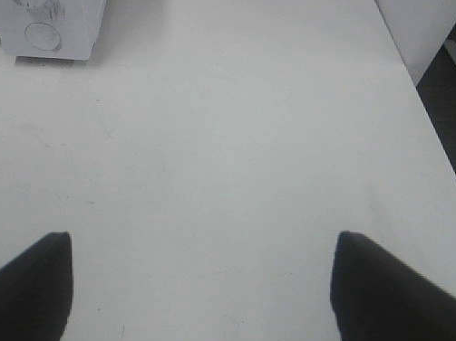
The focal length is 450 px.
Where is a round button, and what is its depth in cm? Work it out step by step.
Location: (43, 35)
Edge pixels: (25, 36), (60, 36)
Apparent size = 60 - 25 = 35 px
Real size ≈ 3.6 cm
Depth = focal length * real size / apparent size = 450 * 3.6 / 35 = 46.3 cm
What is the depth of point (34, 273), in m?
0.093
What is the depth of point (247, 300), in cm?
36.3
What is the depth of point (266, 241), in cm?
39.8
